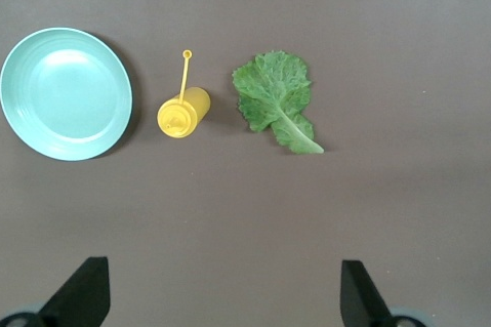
Pushing the green lettuce leaf over toward the yellow squeeze bottle seen at (182, 112): right or left, camera view?
left
After rotating the image 180 degrees, is the yellow squeeze bottle seen at (182, 112) on the left or right of the green lettuce leaf?
right
